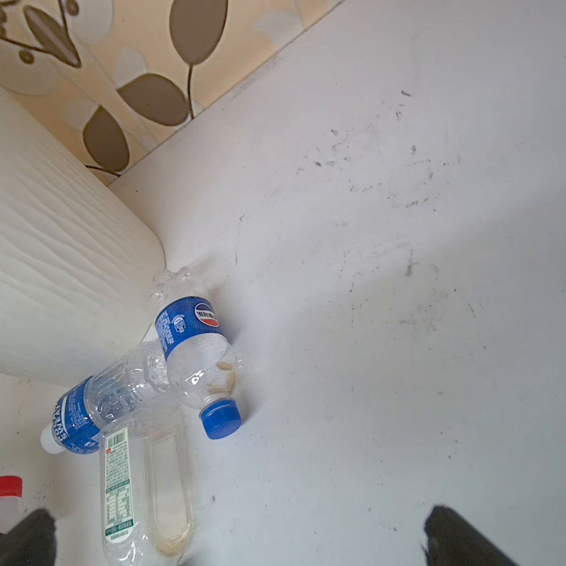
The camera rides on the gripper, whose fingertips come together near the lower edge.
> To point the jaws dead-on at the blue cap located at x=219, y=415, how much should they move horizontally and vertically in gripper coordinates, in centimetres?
Left: 1.6 centimeters, down: 10.6 centimeters.
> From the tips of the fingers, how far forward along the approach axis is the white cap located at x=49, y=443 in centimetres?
Approximately 22.9 centimeters.
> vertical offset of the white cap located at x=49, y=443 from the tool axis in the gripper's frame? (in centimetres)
Down: 19.2 centimeters.
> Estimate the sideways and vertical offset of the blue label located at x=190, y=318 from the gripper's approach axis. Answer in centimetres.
Left: 4.4 centimeters, down: 5.7 centimeters.
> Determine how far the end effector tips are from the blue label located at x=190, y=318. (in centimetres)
Approximately 24.2 centimeters.
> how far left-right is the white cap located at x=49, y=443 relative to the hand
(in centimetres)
Left: 19.8 centimeters.
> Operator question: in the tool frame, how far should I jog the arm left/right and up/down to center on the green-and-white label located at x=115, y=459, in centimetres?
Left: 10.2 centimeters, down: 14.4 centimeters.
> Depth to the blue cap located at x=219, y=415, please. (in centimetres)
Approximately 29.4 centimeters.
